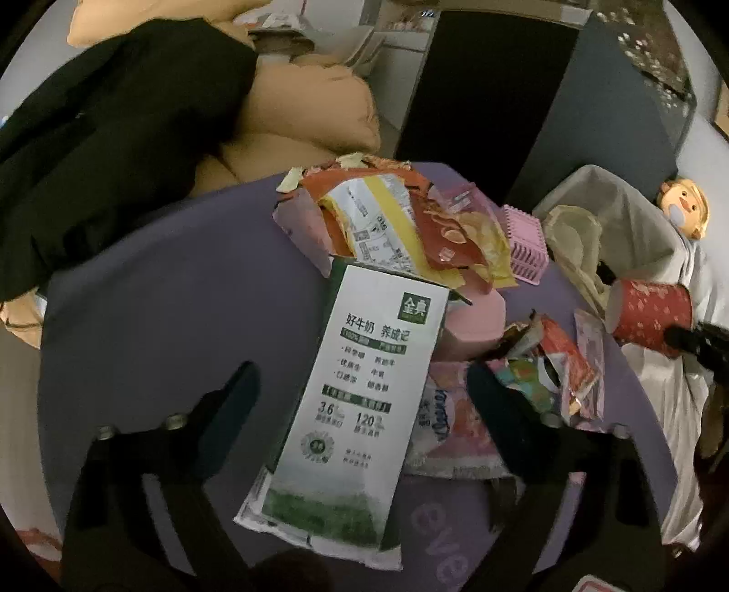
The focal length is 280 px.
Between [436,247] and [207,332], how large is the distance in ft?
0.505

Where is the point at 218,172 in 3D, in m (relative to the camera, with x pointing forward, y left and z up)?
(0.345, 0.211, 0.175)

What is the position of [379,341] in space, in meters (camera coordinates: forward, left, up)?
(0.125, -0.008, -0.023)

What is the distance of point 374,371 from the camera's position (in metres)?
0.119

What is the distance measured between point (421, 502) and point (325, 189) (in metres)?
0.213

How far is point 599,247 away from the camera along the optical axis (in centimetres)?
33.7

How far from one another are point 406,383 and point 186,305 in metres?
0.158

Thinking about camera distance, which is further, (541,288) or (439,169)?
(439,169)

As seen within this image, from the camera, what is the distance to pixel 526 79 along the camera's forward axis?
307 mm

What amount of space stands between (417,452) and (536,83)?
0.519 m

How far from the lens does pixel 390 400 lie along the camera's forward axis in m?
0.113

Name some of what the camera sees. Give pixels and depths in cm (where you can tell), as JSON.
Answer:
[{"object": "doll", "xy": [686, 205]}, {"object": "purple table", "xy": [160, 319], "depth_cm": 16.1}]

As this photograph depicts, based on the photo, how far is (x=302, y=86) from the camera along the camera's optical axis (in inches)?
13.88

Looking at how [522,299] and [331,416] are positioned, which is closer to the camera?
[331,416]

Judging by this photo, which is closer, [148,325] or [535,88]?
[148,325]

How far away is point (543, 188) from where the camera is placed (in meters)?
0.416

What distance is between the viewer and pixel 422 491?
123mm

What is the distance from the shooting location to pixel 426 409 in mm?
130
